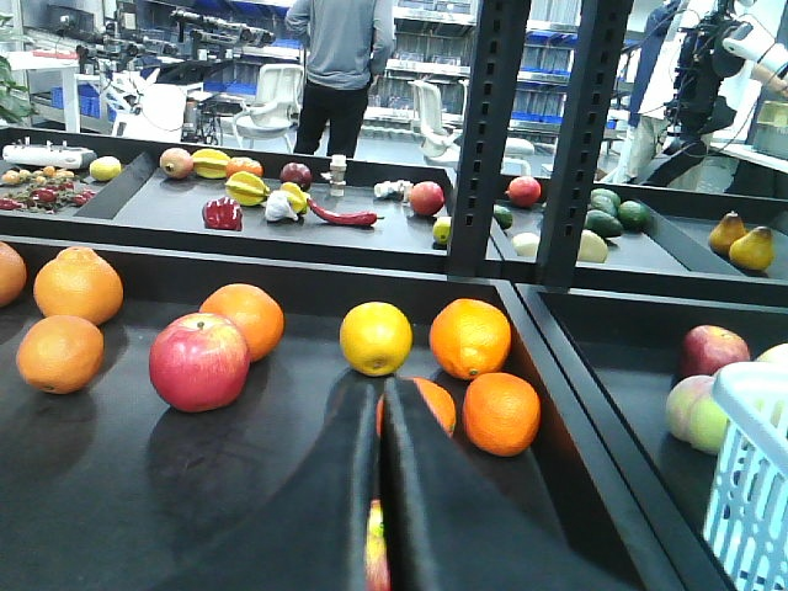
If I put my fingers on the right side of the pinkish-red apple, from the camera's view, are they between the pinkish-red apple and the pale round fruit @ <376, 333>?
yes
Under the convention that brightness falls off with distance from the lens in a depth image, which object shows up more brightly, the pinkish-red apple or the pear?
the pinkish-red apple
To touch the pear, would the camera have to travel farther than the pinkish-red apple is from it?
yes
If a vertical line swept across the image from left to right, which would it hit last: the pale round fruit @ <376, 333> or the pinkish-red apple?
the pale round fruit
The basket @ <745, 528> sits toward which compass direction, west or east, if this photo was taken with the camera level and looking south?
west
